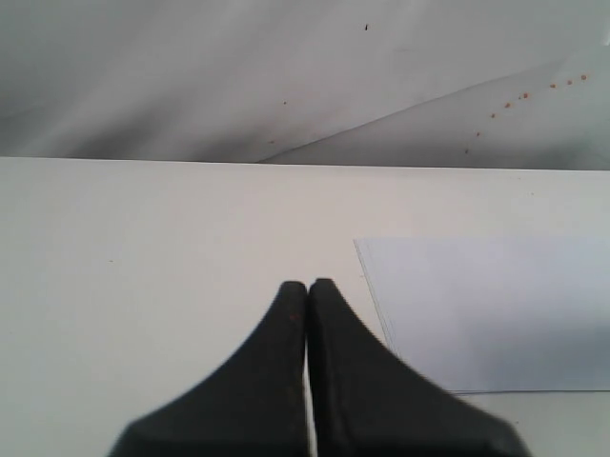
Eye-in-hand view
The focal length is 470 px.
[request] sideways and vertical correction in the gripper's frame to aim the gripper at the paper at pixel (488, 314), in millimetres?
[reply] right: 170, down: 176
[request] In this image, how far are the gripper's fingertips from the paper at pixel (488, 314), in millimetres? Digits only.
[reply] 368
